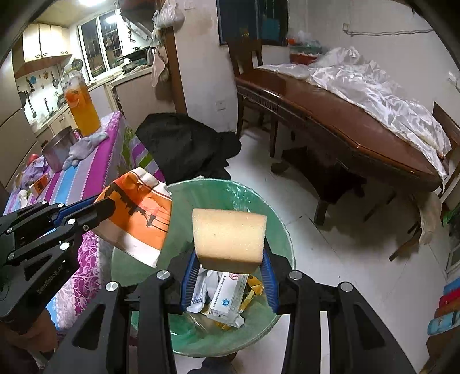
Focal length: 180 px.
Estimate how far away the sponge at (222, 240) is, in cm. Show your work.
True span ≈ 4.1 cm
Opposite edges: (194, 237), (263, 245)
Span in pixels = √((263 - 194)² + (245 - 237)²) = 69 px
Distance = focal length × true span / span in pixels = 180 × 4.1 / 69 = 10.7 cm
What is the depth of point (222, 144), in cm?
146.8
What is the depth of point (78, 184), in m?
0.301
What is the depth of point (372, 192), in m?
1.061
